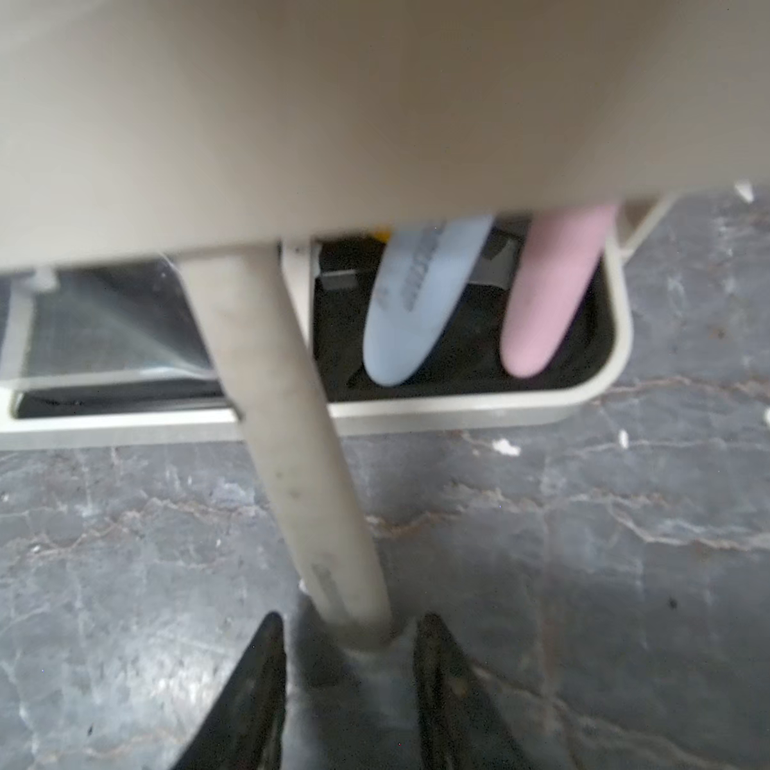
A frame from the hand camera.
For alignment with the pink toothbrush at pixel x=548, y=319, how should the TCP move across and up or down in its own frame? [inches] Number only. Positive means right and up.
(1.5, 2.3)
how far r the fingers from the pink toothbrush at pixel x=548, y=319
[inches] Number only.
2.9
